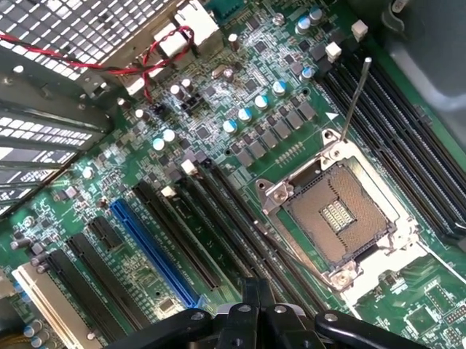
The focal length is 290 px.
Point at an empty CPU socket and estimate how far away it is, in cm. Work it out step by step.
Pixel: (342, 218)
Endpoints: (312, 181), (364, 250)
Apparent span = √((364 − 312)² + (250 − 181)²) = 86 px
Real span ≈ 5.9 cm
Depth = focal length × real span / apparent span = 290 × 5.9 / 86 = 19.9 cm
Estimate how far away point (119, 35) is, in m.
0.158
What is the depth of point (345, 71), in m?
0.189
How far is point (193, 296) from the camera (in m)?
0.197
